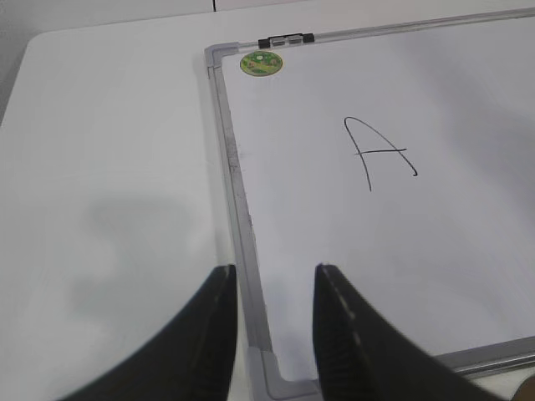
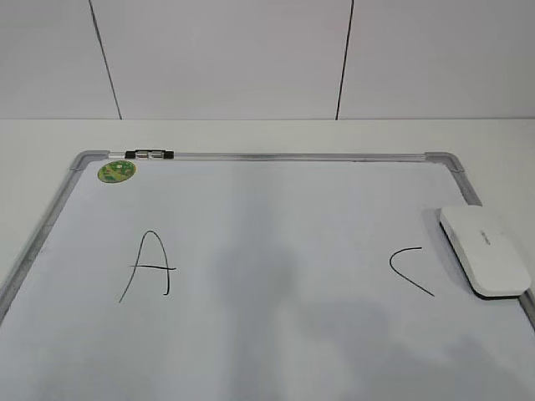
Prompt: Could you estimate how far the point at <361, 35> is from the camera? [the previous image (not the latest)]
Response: 57.8 cm.

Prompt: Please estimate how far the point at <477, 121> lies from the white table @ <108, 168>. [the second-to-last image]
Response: 40.6 cm.

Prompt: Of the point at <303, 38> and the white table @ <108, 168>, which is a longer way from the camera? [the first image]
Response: The point at <303, 38>.

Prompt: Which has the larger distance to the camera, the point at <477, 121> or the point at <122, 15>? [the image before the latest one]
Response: The point at <122, 15>.

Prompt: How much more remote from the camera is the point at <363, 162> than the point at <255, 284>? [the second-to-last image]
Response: 8.6 cm.

